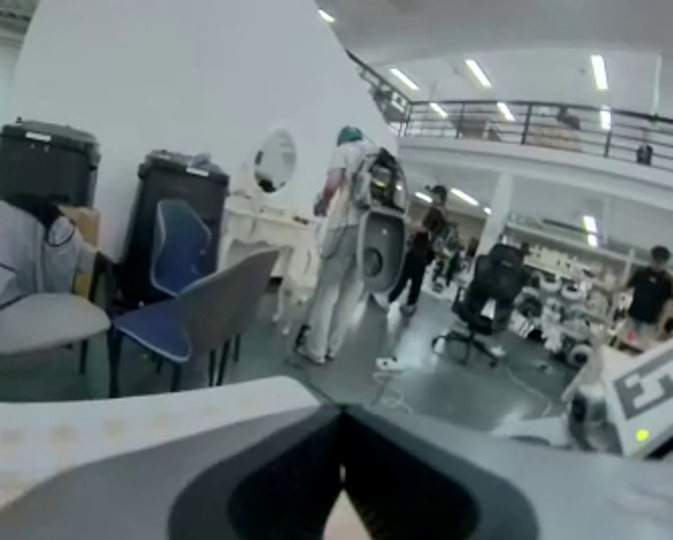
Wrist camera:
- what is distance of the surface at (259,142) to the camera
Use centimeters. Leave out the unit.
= 265.0
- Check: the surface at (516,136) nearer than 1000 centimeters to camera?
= yes
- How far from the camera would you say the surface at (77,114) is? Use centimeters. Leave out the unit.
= 160.8
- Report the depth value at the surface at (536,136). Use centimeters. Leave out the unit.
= 443.2
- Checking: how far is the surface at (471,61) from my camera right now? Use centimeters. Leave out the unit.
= 619.9
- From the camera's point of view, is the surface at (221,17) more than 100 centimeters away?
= yes
